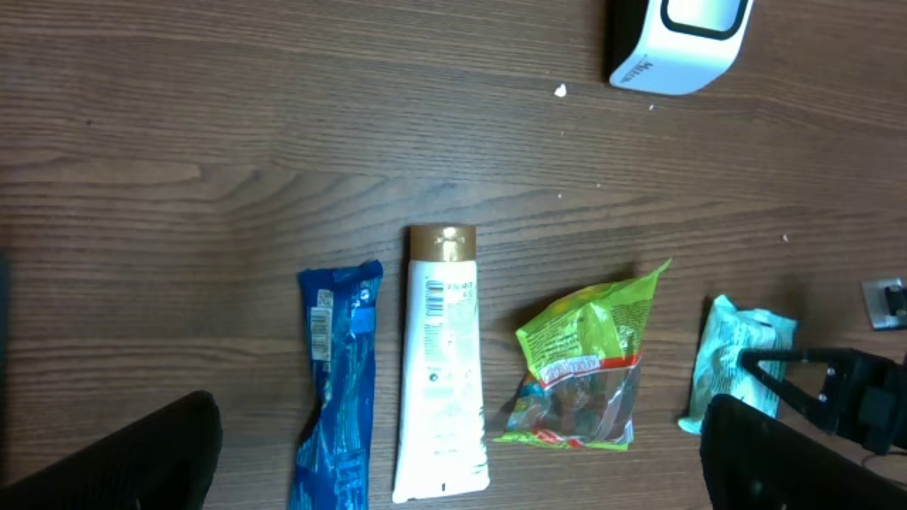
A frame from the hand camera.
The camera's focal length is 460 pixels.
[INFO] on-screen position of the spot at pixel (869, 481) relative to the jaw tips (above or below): below
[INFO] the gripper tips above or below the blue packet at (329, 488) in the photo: above
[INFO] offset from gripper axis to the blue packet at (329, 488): 8.8 centimeters left / 21.5 centimeters down
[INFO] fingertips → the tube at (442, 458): 28.1 centimeters
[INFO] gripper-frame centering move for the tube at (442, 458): 1.0 centimeters left / 22.0 centimeters down
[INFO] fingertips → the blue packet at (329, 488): 27.4 centimeters
